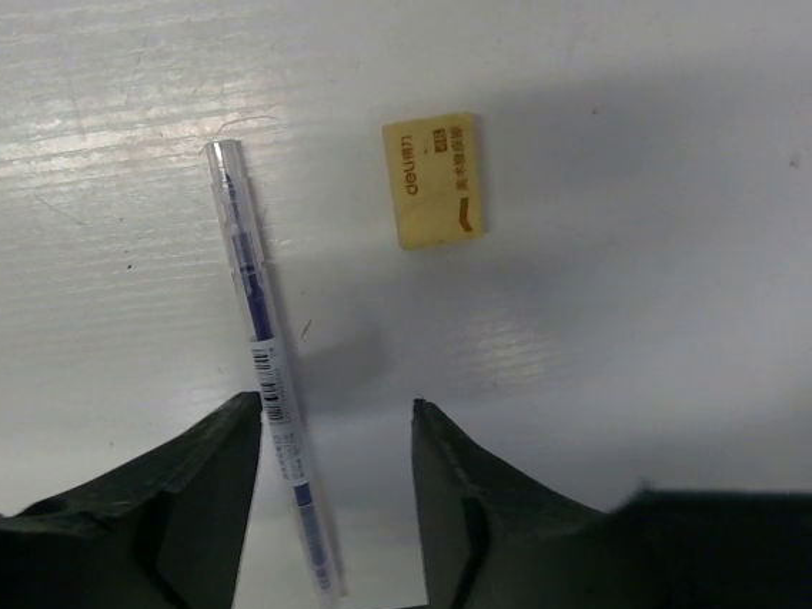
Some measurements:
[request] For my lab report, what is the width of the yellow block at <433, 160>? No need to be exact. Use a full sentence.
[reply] The yellow block at <433, 160> measures 2 centimetres across.
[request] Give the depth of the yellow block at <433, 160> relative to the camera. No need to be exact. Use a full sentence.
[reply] From the viewpoint of this photo, the yellow block at <433, 160> is 14 centimetres away.
